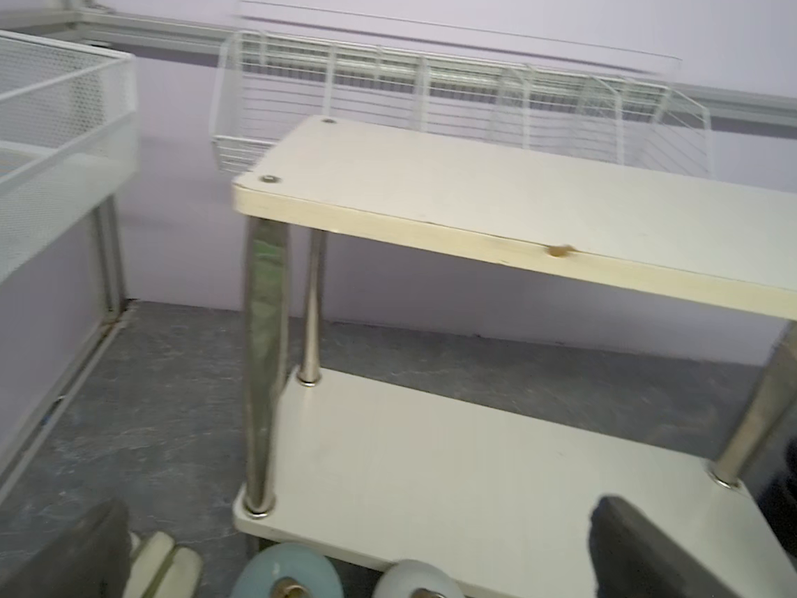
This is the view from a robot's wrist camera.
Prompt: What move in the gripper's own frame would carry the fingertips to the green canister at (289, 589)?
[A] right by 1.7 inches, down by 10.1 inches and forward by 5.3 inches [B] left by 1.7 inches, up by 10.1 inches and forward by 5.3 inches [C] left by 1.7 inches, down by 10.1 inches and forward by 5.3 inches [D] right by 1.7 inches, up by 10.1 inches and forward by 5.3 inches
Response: C

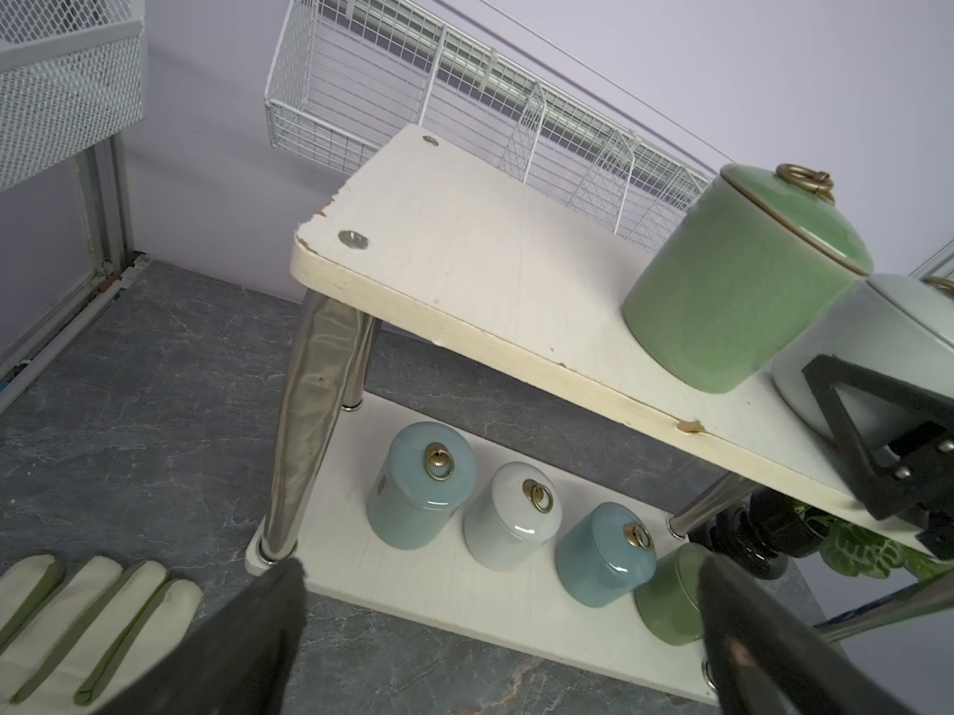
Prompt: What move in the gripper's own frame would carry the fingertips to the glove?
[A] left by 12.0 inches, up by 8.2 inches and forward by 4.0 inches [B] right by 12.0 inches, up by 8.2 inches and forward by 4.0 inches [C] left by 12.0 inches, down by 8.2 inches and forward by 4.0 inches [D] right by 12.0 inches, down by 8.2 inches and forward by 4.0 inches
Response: C

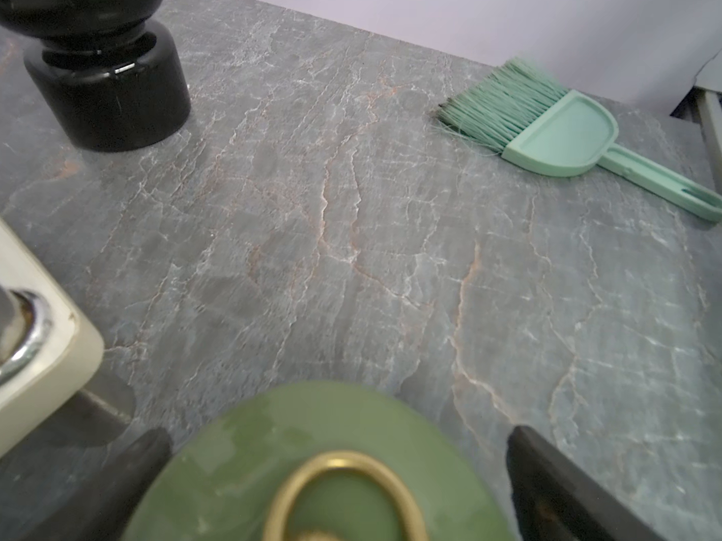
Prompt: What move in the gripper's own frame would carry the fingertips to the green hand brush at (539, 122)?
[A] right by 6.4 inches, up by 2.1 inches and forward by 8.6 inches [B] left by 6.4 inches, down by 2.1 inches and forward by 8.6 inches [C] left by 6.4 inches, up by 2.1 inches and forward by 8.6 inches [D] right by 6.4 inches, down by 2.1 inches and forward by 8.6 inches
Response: A

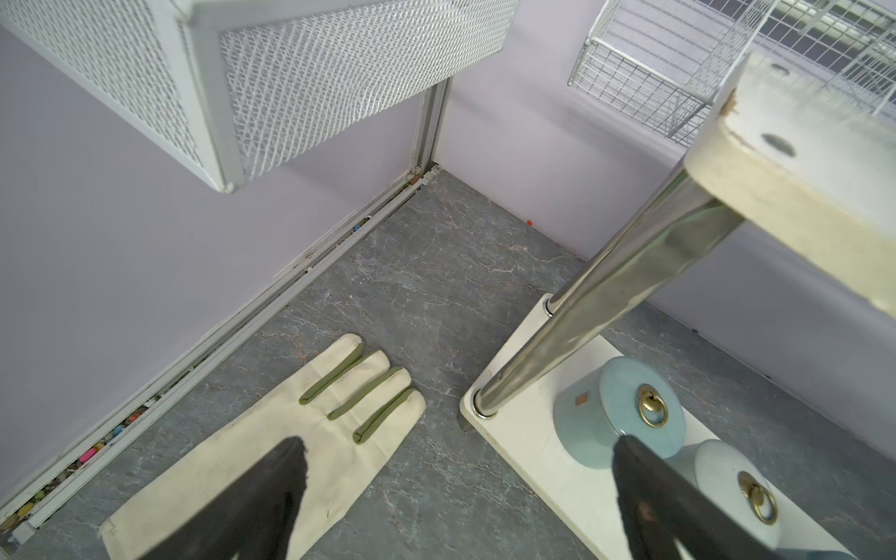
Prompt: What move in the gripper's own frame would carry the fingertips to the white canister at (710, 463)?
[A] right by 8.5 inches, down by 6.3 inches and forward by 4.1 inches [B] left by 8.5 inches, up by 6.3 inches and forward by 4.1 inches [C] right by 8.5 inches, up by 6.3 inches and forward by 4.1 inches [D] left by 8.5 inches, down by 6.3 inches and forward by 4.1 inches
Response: A

